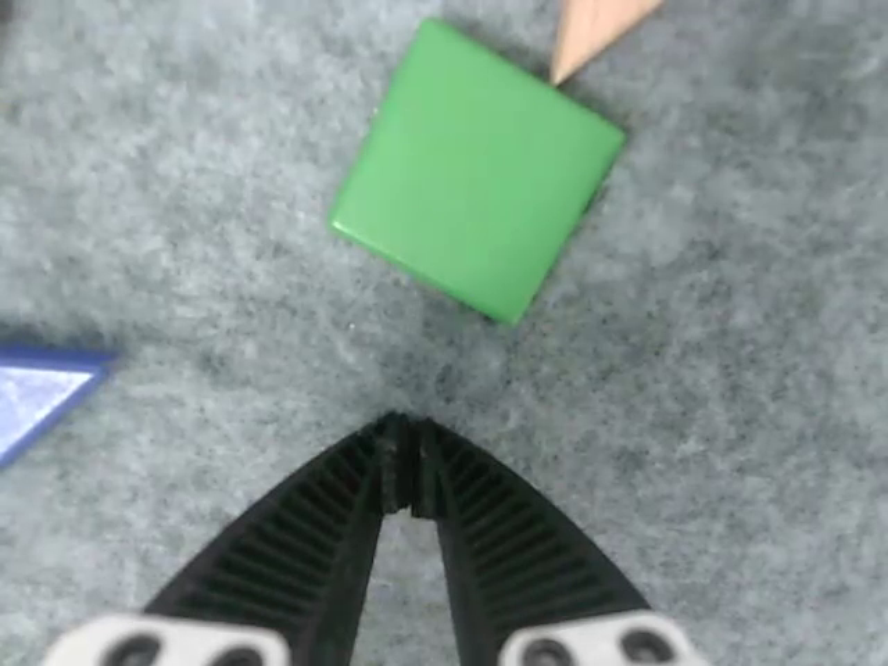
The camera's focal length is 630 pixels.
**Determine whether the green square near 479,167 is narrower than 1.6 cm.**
no

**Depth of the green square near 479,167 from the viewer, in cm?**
I'd say 9.6 cm.

